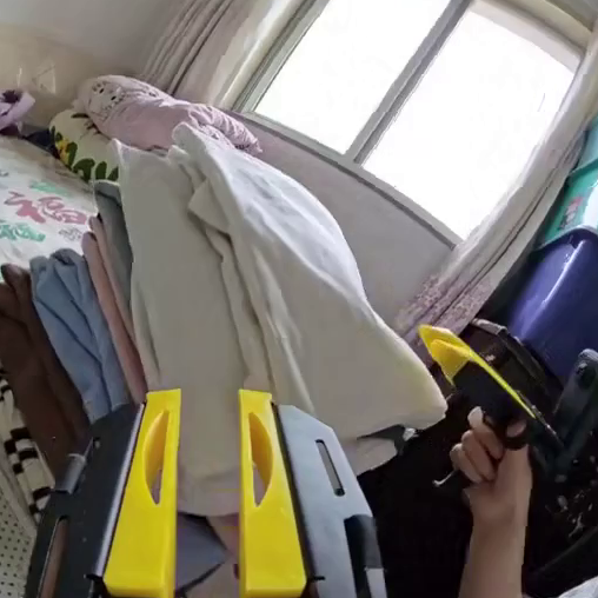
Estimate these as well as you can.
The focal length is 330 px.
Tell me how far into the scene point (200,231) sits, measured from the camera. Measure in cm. 26.4
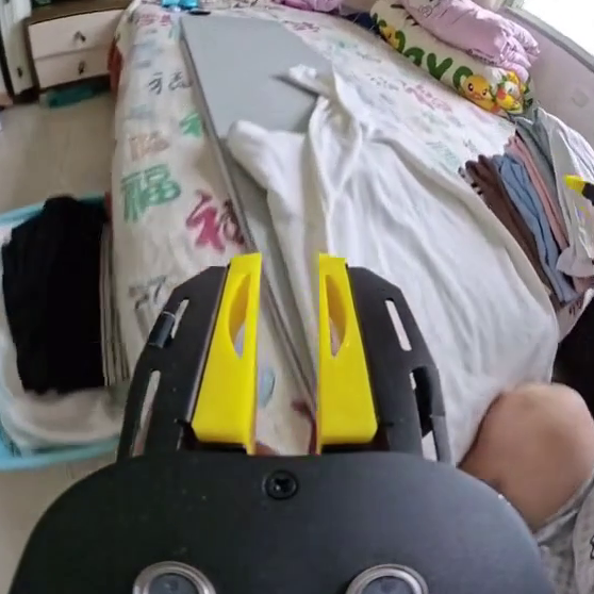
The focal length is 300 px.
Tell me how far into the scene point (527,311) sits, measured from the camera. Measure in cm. 45.3
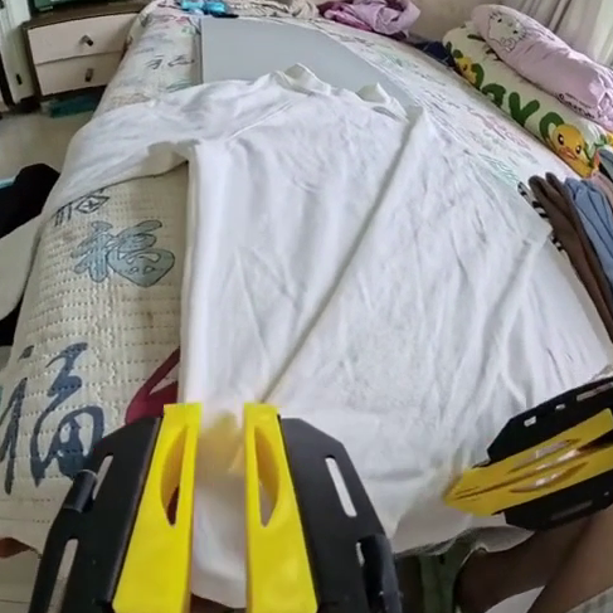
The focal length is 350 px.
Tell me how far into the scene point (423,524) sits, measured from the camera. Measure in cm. 21.6
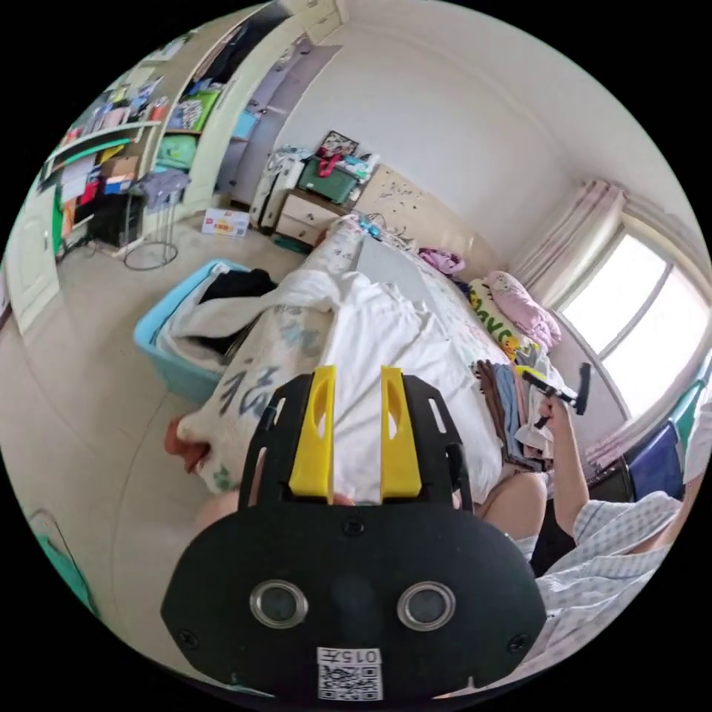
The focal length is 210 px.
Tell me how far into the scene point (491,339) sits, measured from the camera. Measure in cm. 138.1
